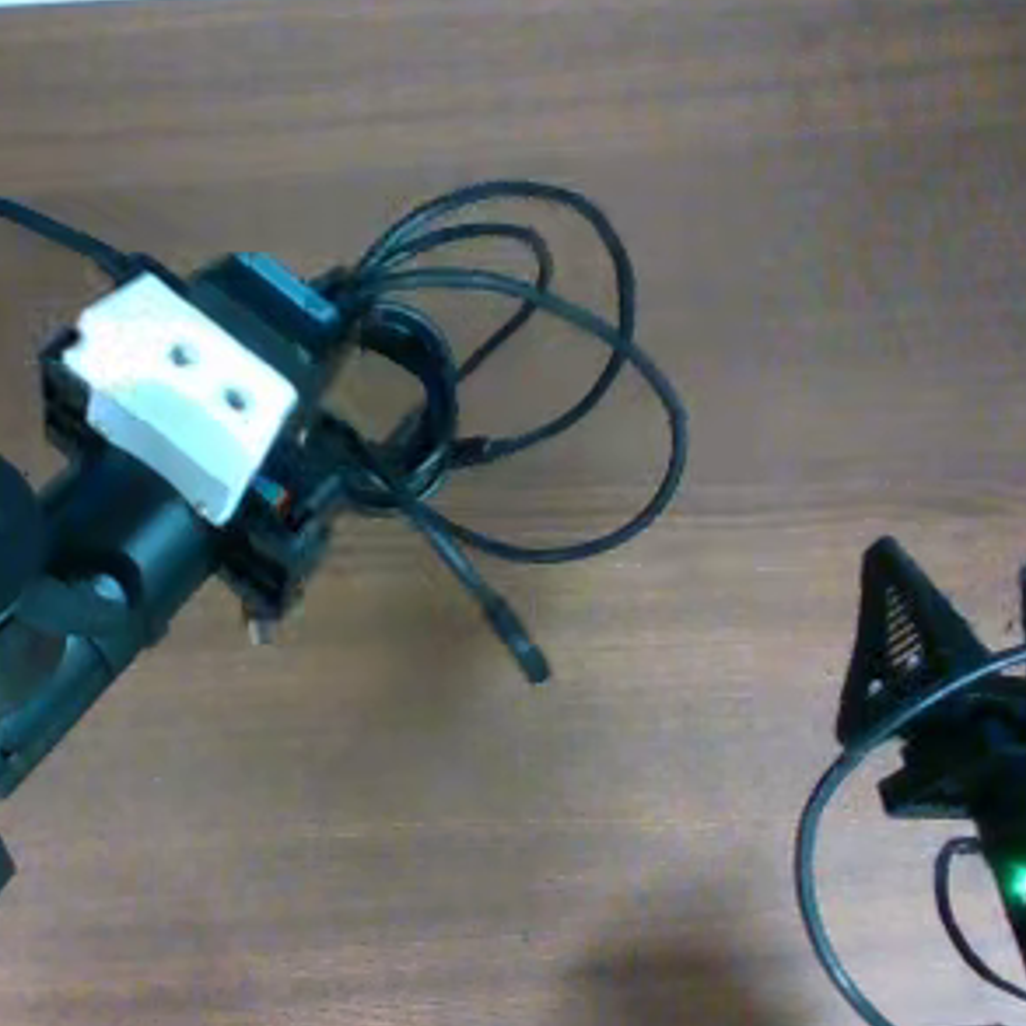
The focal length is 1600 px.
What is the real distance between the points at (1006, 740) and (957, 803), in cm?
5.7
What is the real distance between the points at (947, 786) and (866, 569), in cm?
9.1
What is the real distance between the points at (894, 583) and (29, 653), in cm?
35.2
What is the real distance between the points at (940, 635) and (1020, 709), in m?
0.036
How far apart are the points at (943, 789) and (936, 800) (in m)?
0.011
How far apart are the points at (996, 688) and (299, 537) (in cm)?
26.2
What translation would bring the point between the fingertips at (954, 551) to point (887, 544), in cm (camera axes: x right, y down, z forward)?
-3.5, -0.3, -2.4
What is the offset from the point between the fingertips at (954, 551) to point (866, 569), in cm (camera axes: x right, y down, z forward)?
-4.0, 0.7, -1.5
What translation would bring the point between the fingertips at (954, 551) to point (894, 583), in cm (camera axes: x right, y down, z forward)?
-3.6, 1.2, -3.3
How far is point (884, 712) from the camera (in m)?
0.578
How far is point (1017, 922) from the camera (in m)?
0.564
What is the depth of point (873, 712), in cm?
58.3
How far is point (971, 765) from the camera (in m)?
0.556
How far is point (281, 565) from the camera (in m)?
0.481
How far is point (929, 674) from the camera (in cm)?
55.8
